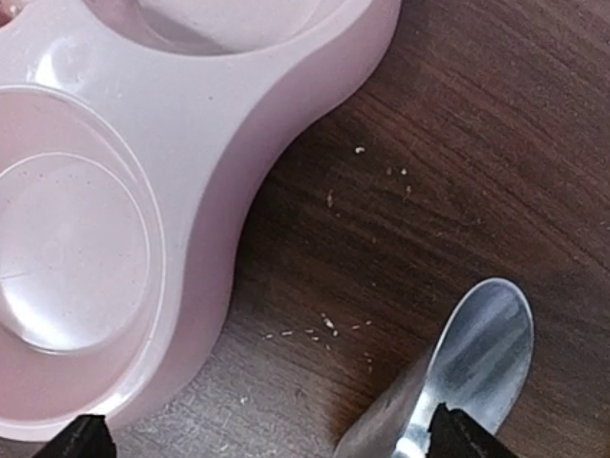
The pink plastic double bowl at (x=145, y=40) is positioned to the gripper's left.
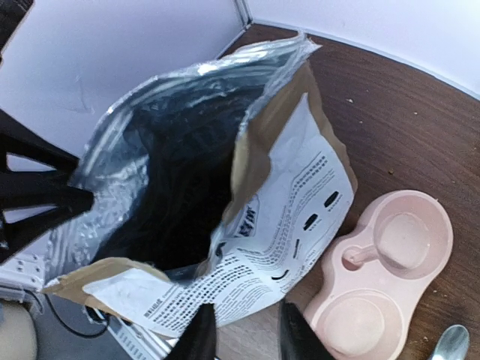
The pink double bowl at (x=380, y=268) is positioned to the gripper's right.
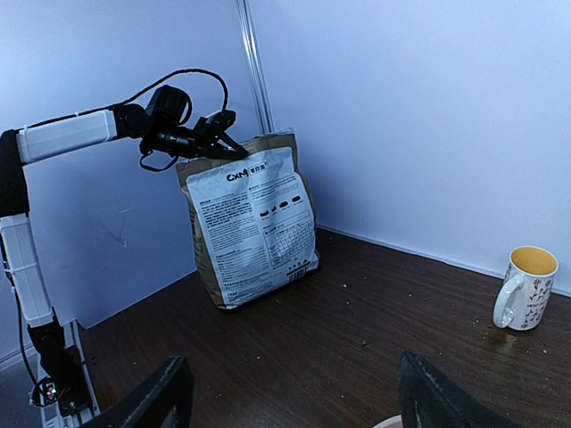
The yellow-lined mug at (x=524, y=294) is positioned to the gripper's right.
